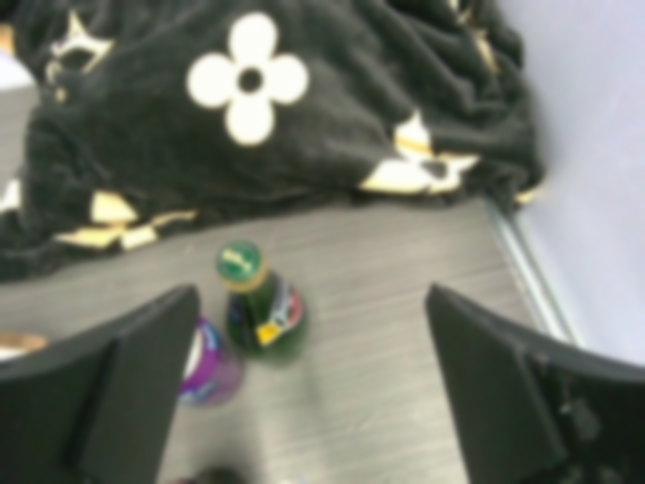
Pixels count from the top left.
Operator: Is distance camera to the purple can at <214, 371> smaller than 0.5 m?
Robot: yep
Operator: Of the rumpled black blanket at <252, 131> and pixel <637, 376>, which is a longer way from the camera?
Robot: the rumpled black blanket at <252, 131>
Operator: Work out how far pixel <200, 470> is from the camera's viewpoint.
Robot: 0.339 m
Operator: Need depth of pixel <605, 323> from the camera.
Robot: 0.390 m
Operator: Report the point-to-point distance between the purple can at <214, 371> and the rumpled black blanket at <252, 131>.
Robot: 0.204 m
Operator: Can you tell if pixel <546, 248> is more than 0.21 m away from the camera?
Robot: yep
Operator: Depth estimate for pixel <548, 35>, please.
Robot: 0.383 m
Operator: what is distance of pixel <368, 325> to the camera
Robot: 0.389 m
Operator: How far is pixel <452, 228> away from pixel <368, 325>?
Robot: 0.143 m
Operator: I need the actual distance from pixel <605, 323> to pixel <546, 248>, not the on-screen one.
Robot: 0.100 m
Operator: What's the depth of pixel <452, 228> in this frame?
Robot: 0.431 m
